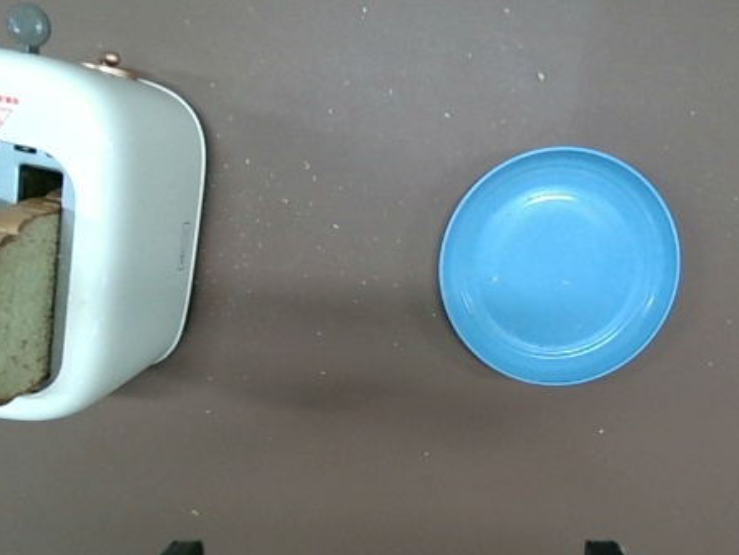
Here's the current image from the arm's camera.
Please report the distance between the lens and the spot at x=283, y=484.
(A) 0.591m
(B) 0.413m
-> A
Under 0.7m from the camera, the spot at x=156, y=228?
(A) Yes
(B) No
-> A
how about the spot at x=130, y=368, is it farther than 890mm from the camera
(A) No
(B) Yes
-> A
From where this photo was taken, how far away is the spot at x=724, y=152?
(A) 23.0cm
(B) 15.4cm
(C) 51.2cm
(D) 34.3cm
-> C
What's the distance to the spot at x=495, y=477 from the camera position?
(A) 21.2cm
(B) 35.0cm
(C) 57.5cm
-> C
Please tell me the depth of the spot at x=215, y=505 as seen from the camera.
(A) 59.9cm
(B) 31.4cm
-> A
